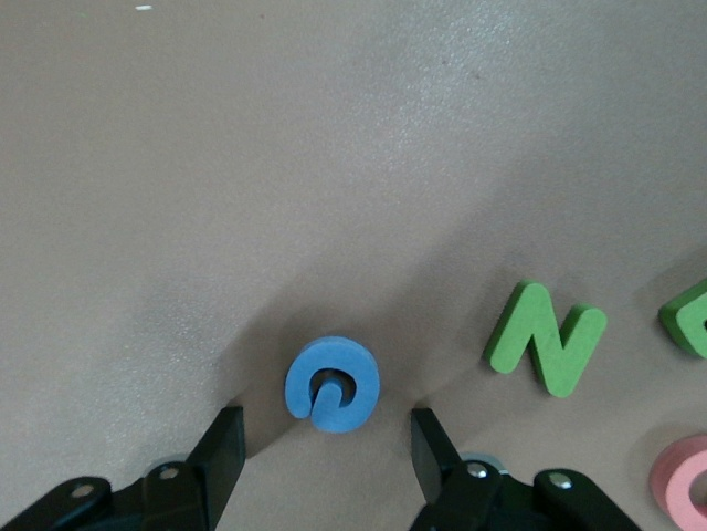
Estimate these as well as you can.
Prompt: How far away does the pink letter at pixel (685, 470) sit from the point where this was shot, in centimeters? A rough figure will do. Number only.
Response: 14

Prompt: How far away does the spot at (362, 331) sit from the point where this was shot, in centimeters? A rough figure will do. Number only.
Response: 15

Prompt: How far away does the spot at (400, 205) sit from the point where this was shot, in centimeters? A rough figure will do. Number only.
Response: 14

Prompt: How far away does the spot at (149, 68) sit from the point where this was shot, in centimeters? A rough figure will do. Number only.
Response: 14

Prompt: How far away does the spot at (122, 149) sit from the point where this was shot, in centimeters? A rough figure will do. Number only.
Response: 15

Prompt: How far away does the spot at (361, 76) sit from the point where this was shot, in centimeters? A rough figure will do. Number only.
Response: 14

